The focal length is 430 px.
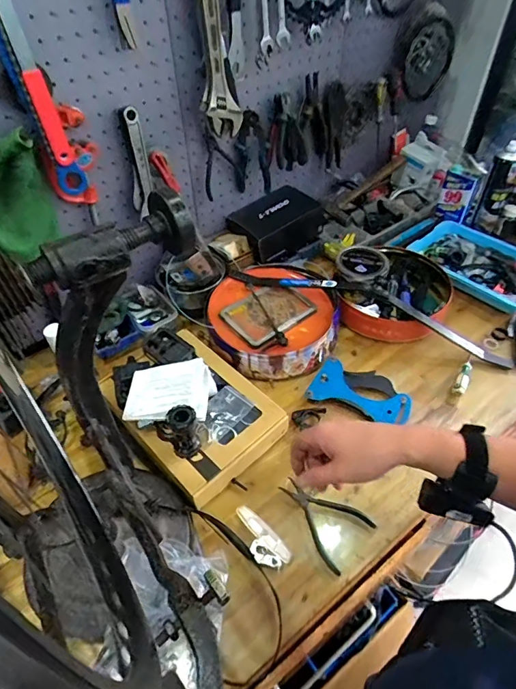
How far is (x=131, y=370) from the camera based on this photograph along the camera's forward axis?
827mm

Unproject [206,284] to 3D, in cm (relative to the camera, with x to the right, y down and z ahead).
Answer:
(-12.4, -14.5, 102.0)

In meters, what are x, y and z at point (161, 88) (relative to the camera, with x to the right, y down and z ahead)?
(-0.182, -0.481, 0.801)

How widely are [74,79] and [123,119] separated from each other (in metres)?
0.093

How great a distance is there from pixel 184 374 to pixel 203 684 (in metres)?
0.511

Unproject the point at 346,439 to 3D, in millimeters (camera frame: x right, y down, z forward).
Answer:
(95, 102, 458)

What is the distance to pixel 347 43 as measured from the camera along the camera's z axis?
95.6 cm

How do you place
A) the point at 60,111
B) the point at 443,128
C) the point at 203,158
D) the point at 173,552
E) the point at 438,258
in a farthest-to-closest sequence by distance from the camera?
the point at 443,128 > the point at 438,258 > the point at 203,158 > the point at 60,111 > the point at 173,552

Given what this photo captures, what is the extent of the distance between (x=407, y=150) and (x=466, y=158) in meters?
0.277

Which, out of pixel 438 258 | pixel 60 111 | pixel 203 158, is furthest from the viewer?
pixel 438 258

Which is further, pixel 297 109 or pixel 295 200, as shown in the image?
pixel 295 200

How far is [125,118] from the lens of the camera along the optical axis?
0.766 metres

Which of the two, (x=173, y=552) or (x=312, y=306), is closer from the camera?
(x=173, y=552)

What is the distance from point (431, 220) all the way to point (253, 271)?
605mm

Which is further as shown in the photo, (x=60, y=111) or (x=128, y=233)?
(x=60, y=111)

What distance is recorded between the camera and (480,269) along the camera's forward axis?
1.150 meters

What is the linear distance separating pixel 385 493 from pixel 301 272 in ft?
1.747

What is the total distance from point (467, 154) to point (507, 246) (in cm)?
42.7

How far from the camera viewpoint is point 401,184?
50.42 inches

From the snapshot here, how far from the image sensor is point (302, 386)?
0.893 meters

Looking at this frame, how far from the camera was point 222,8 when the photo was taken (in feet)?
2.438

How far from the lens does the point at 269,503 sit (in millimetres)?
742

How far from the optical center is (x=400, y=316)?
3.322 feet
